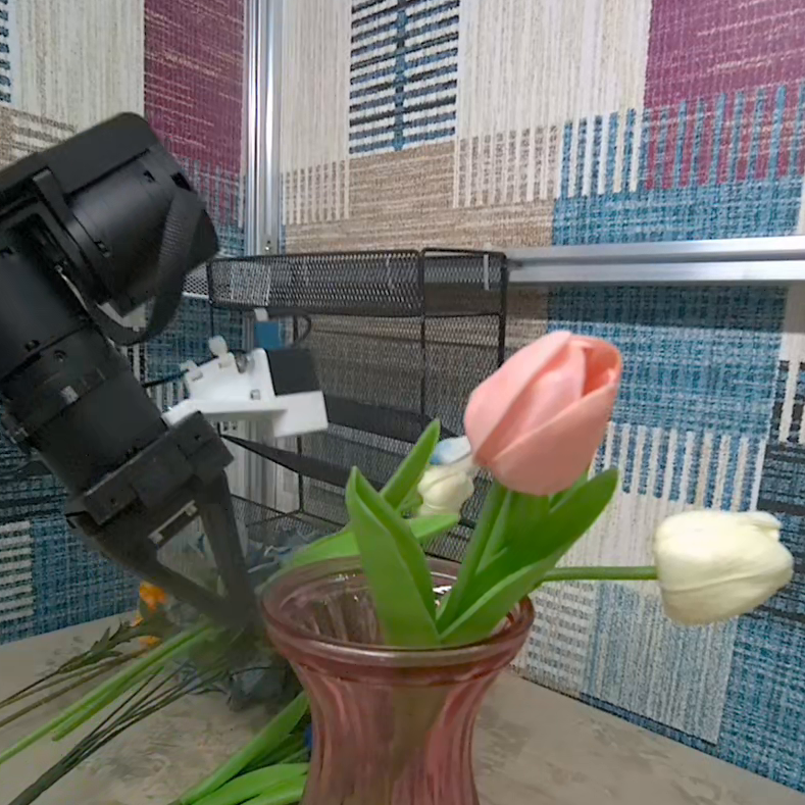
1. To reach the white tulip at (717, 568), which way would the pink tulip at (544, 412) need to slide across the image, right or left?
Right.
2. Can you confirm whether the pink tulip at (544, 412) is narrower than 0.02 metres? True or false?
False.
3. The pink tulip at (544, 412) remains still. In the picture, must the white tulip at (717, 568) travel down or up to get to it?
Up.
